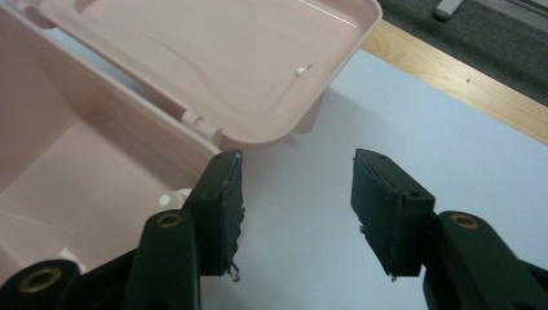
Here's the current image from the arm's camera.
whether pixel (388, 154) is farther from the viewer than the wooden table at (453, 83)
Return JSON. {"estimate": false}
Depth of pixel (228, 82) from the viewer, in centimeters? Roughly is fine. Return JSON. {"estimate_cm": 19}
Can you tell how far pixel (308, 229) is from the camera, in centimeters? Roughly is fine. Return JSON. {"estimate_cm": 24}
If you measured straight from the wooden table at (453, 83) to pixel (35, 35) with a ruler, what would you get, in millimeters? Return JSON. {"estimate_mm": 388}
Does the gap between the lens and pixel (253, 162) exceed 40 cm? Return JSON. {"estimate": false}
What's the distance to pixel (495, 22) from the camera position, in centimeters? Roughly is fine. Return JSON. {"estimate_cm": 117}
